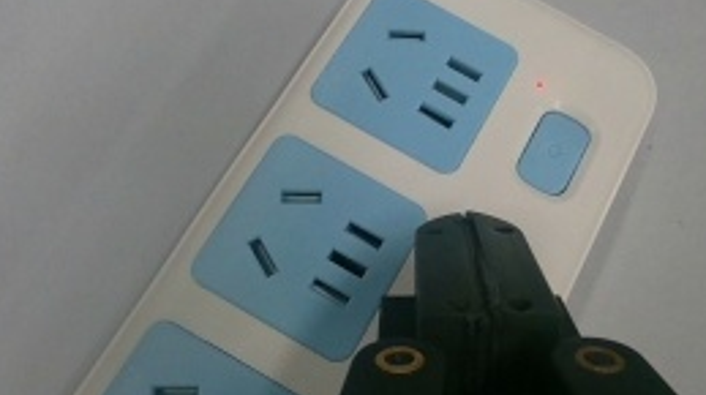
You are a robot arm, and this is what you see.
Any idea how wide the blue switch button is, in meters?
0.011 meters
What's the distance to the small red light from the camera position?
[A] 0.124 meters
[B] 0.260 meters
A
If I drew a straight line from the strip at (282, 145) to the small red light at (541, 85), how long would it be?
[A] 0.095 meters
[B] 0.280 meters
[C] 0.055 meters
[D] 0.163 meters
C
